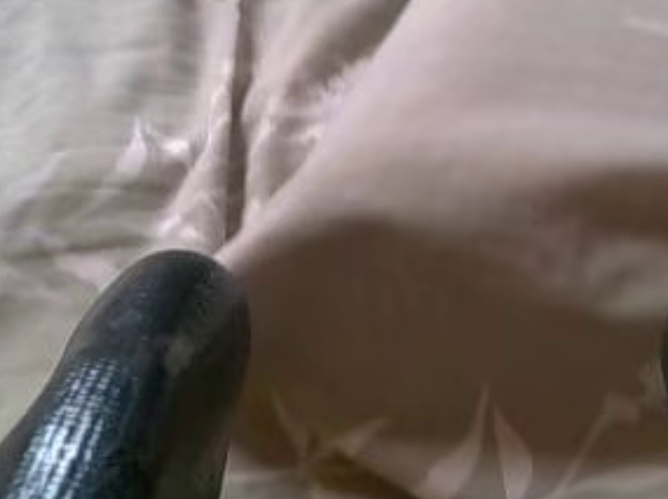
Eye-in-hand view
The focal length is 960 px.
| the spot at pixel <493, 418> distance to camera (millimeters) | 286 |
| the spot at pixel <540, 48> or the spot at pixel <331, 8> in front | spot at pixel <540, 48> |
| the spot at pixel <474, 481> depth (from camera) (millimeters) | 287 |
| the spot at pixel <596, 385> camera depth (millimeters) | 267 |
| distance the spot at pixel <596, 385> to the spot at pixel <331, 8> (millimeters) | 288 |
